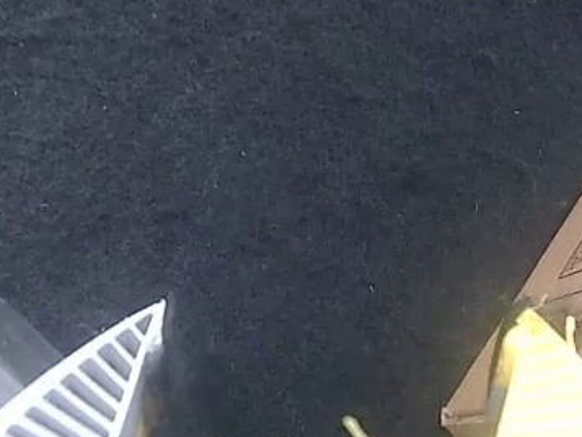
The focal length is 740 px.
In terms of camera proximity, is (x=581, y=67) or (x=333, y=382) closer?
(x=333, y=382)

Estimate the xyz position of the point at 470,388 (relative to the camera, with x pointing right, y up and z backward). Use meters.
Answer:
(0.045, -0.043, -0.189)

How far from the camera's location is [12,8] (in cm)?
18.3

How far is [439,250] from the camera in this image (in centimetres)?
20.6

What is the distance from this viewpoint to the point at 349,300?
189 mm

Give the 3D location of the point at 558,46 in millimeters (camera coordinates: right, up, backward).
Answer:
(90, 58, -255)

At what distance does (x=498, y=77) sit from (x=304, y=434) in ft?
0.432

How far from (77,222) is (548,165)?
0.145m

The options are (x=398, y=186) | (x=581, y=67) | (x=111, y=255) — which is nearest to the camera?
(x=111, y=255)

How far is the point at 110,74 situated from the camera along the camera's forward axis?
18.7cm

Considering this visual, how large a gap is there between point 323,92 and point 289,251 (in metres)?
0.051

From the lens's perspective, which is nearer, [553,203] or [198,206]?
[198,206]

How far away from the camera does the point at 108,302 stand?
166 millimetres

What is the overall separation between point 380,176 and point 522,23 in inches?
3.44

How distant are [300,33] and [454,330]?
0.094m

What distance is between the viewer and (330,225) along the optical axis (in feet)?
0.640

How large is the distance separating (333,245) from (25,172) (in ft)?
0.258

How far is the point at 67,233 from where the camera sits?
0.168 meters

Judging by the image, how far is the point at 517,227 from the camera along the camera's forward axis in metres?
0.219

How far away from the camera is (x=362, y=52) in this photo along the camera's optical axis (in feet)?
0.725

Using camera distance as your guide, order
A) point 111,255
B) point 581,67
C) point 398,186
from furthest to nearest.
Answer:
point 581,67 → point 398,186 → point 111,255

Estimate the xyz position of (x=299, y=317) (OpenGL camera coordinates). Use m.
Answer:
(0.002, -0.024, -0.182)

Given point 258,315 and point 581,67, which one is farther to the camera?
point 581,67
